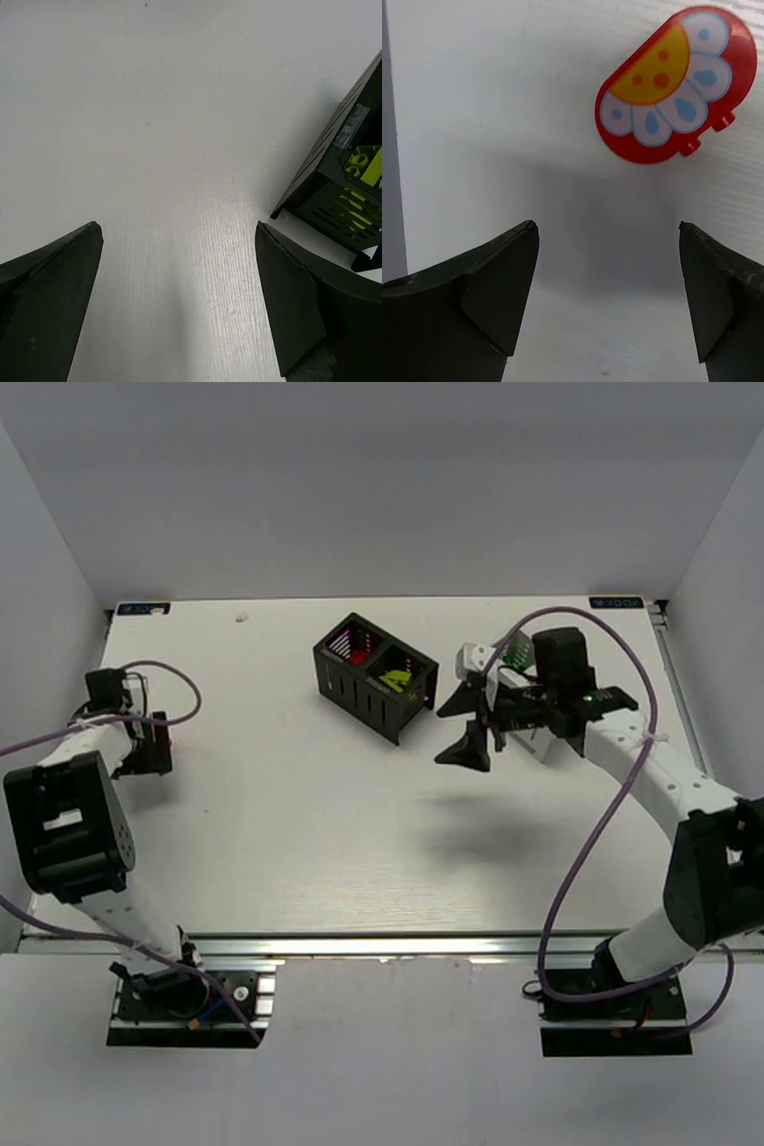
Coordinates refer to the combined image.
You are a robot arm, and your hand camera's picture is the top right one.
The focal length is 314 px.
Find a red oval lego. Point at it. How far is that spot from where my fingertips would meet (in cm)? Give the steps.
Where the fingertips would meet: at (607, 229), depth ≈ 14.9 cm
Red oval lego: at (677, 84), depth ≈ 11.1 cm
Ahead = object depth − fingertip depth = 11.1 − 14.9 = -3.8 cm
Right of the fingertips ≈ 2.6 cm
Down from the fingertips ≈ -5.6 cm
Distance = √(ahead² + right² + down²) = √((-3.8)² + 2.6² + (-5.6)²) = 7.2 cm
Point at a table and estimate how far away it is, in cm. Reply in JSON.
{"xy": [473, 119], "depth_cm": 16.7}
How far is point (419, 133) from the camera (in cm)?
17.8
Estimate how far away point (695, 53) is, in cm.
10.6
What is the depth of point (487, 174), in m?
0.179
